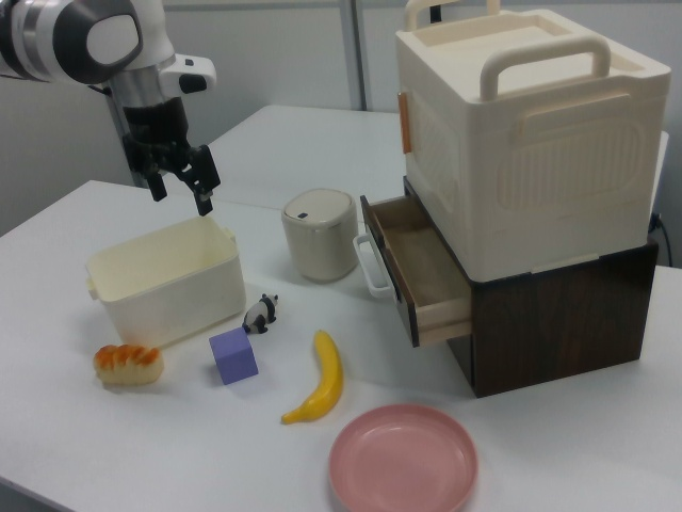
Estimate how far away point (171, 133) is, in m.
0.834
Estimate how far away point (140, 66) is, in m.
0.772
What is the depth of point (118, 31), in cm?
70.1
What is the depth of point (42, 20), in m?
0.666
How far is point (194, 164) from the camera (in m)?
0.843
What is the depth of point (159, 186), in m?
0.944
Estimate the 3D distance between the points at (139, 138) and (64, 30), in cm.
19.1
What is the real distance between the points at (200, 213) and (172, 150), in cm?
9.6
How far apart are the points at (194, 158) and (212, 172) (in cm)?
3.6
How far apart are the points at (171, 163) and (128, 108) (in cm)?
8.7
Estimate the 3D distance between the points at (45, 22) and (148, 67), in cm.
13.3
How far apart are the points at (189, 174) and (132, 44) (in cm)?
19.8
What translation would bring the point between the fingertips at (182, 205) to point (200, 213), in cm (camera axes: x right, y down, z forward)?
3.3, 1.4, -3.3
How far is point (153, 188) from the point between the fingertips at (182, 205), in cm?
4.9
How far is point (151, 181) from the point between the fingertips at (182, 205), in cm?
5.5
